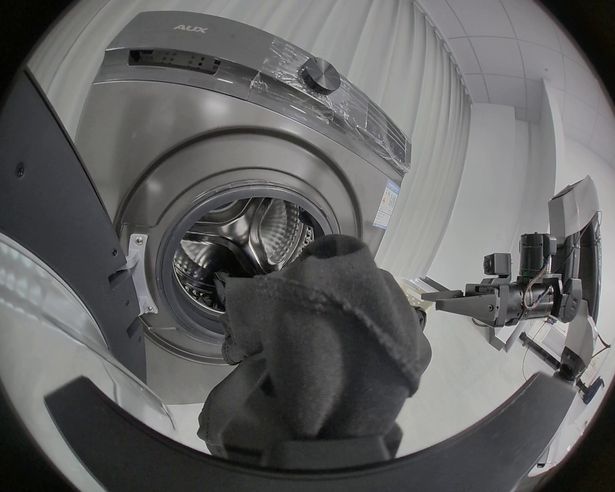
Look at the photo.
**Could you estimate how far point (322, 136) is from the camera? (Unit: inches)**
About 8.5 inches.

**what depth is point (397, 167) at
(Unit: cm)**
About 32.0 centimeters.

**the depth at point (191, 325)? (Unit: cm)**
About 24.0 centimeters.

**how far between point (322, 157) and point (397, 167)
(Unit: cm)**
About 20.1 centimeters.

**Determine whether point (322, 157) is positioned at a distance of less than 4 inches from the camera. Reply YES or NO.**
NO.

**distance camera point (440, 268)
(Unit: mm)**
About 1929 millimeters.

